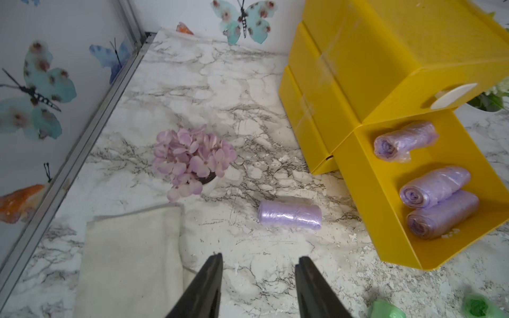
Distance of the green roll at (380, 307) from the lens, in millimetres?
Approx. 255 millimetres
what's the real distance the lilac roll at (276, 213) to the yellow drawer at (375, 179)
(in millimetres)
Approx. 140 millimetres
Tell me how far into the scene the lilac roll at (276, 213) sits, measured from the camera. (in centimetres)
Approx. 27.7 centimetres
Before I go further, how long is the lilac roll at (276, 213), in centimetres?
Approx. 10.2 centimetres
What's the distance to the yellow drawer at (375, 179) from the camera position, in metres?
Approx. 0.213 metres
